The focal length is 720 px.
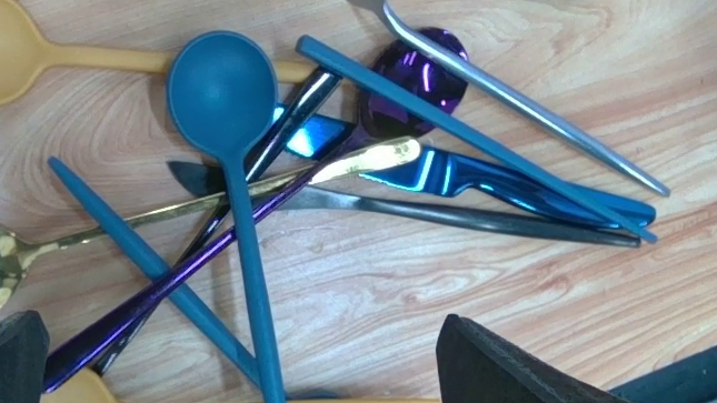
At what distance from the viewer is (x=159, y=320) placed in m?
0.27

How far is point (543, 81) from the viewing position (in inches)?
13.14

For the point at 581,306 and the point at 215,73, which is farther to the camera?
the point at 581,306

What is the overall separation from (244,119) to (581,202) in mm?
154

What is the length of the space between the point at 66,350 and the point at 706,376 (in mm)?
314

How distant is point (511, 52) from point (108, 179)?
0.589 ft

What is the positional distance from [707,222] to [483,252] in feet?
0.40

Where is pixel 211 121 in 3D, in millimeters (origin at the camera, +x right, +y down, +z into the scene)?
(-55, -29, 263)

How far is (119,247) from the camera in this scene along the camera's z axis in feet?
0.83

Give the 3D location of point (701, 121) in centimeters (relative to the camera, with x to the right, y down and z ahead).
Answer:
(15.8, -3.7, 36.7)

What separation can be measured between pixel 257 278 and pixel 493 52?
0.14 meters

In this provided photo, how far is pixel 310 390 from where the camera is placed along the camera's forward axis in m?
0.30

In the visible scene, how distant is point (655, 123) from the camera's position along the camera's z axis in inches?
14.06

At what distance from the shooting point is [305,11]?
29.1cm

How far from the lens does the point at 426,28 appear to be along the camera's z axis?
0.30 m

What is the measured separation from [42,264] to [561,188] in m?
0.22

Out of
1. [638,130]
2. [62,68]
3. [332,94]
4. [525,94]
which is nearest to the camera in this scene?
[62,68]

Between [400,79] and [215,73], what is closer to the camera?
[215,73]

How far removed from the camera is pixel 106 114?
262 millimetres

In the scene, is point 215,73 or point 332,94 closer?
point 215,73

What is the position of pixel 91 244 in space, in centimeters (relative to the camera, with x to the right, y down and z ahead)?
(-10.1, 1.6, 26.1)

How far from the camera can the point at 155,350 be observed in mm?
271

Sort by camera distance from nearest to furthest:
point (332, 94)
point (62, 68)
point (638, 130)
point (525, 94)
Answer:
point (62, 68) → point (332, 94) → point (525, 94) → point (638, 130)
